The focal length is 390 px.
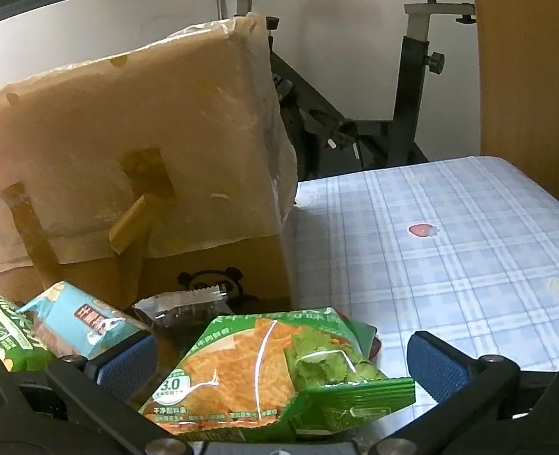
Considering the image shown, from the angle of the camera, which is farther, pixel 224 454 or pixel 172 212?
pixel 172 212

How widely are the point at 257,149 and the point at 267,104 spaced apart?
0.170 feet

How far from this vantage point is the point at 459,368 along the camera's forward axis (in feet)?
0.308

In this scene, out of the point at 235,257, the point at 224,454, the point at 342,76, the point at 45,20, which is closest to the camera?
the point at 224,454

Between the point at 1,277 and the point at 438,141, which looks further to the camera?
the point at 438,141

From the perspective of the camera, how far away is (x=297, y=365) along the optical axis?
0.175m

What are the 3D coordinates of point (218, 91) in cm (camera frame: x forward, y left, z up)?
(20.6, 3.3, 7.4)

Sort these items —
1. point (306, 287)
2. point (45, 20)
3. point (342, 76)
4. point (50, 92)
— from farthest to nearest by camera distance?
point (342, 76)
point (45, 20)
point (306, 287)
point (50, 92)

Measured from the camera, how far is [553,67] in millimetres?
416

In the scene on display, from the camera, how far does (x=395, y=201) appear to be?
447 mm

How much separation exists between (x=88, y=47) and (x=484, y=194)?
128.7cm

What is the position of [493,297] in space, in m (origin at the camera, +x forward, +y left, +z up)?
(0.281, -0.172, -0.055)

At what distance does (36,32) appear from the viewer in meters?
0.988

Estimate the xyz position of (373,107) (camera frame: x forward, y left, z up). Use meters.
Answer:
(1.307, -0.326, 0.420)

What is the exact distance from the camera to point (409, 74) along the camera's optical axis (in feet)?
2.998

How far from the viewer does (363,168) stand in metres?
1.092

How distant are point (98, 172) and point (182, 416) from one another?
0.517ft

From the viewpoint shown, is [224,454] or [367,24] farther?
[367,24]

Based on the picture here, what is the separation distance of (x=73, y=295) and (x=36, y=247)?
0.246 ft

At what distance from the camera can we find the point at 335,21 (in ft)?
3.997

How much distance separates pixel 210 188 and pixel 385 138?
0.933 metres

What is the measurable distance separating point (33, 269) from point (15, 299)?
0.173ft

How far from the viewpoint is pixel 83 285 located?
0.280 meters
